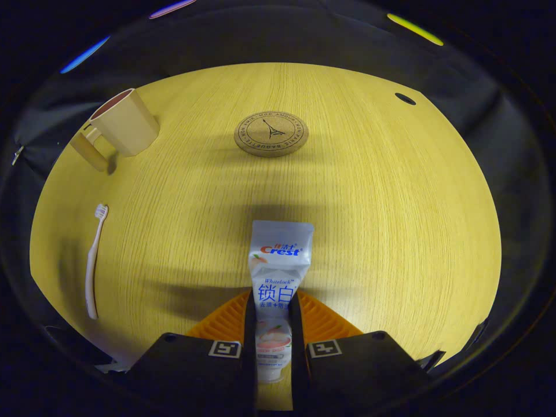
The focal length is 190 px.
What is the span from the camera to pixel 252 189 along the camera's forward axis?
0.189m

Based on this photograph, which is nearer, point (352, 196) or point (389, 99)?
point (352, 196)

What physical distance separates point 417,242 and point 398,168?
109mm

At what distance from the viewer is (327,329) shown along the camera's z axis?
3.24 inches

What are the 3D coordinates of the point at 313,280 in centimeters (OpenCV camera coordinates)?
(3.1, 7.1, 15.0)

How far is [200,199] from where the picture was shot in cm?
18.4

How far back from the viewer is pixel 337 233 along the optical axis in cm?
16.9

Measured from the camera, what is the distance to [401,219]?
0.572 ft

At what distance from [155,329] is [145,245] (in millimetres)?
106

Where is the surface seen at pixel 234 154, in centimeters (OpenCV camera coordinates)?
(-5.1, -7.3, 21.0)

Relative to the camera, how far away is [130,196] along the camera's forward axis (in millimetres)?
185

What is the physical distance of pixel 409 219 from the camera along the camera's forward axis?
0.175 metres

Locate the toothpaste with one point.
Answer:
[277,272]

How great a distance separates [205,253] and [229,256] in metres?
0.023

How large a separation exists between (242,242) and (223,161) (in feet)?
0.360

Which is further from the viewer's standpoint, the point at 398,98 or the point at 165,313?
the point at 398,98

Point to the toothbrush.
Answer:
(91, 264)

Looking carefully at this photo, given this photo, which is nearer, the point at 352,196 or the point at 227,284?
the point at 227,284

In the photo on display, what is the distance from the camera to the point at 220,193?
18.7cm
